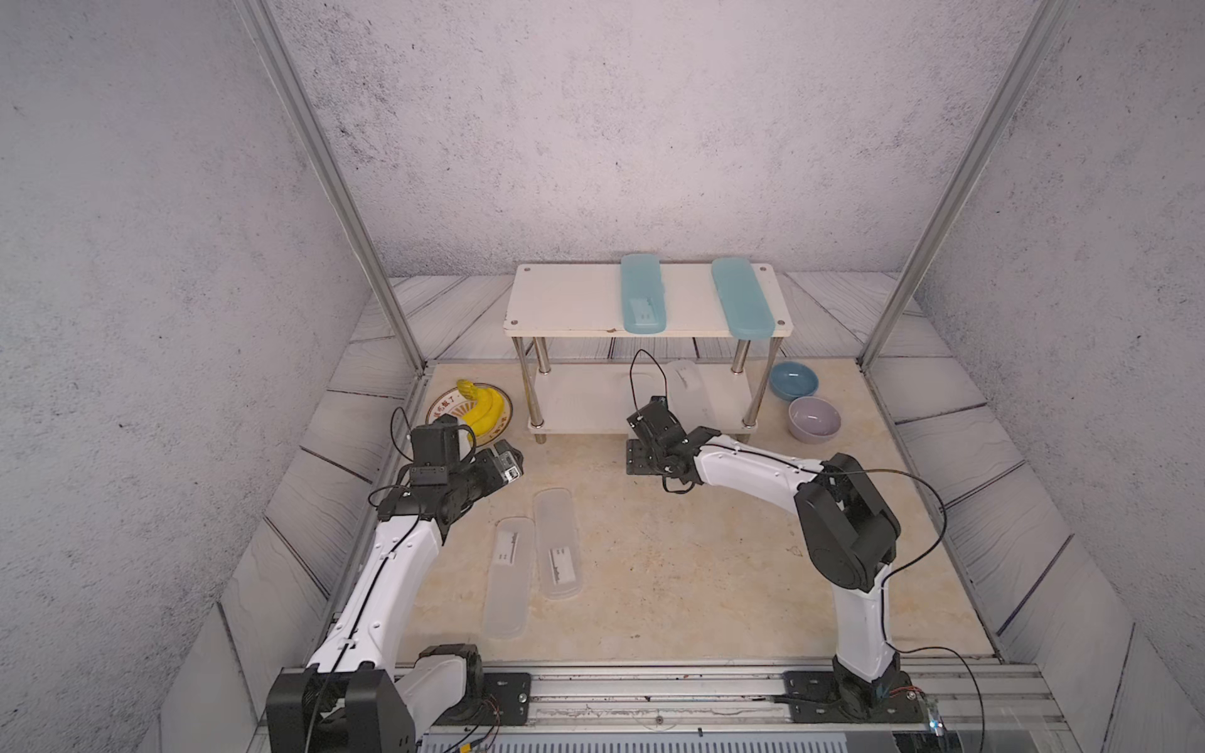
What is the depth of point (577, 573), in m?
0.875
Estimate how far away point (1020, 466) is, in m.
0.807
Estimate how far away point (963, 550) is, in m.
0.936
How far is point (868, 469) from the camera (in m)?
1.030
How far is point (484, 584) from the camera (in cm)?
86.6
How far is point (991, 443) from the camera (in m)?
0.870
